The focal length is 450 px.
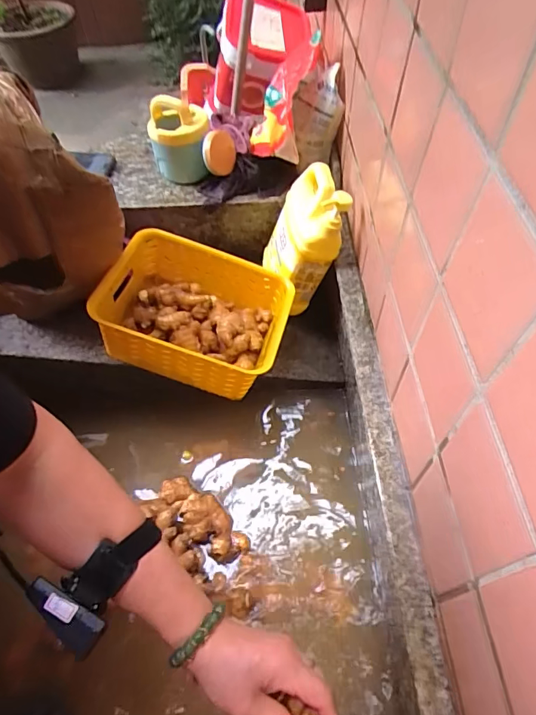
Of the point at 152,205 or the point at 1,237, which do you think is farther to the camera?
the point at 152,205

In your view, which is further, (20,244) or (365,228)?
(365,228)

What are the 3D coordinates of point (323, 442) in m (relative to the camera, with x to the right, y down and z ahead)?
(0.085, 0.132, 0.691)

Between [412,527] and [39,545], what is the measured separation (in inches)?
13.83

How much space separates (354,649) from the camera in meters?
0.545

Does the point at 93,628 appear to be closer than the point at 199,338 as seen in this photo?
Yes

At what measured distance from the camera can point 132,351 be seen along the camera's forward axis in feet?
2.089

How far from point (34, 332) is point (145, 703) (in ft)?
1.648

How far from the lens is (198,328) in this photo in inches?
26.03

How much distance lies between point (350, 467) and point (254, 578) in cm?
20.4

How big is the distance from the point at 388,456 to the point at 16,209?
1.569 feet

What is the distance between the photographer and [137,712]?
514 millimetres

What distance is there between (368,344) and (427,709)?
1.249ft

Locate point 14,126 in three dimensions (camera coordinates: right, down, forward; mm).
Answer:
(-245, -223, 432)

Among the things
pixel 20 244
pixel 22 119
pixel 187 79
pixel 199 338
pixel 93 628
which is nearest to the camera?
pixel 93 628

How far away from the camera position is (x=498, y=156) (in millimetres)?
275

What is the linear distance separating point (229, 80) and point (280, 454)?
2.782 feet

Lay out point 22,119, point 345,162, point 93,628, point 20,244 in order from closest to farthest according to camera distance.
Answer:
point 93,628, point 22,119, point 20,244, point 345,162

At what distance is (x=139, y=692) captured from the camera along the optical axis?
524mm

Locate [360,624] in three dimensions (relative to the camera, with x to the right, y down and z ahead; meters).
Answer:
(0.116, 0.335, 0.560)

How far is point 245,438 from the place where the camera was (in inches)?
28.26

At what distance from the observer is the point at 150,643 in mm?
558

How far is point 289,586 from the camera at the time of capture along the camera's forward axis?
583 mm
